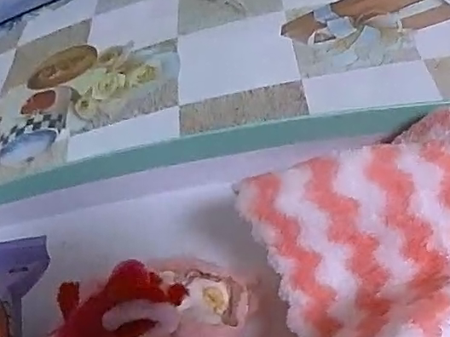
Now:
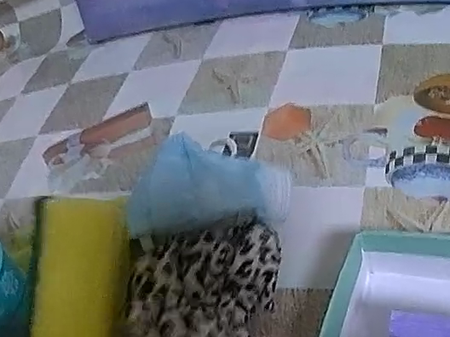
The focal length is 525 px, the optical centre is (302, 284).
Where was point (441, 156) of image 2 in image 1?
[35, 124]
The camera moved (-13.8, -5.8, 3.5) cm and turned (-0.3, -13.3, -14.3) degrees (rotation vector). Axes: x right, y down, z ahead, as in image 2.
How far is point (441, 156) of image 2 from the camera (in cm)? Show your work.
Match in image 1: (35, 124)
Lens distortion: too large to triangulate
Depth by eye ≈ 26.7 cm
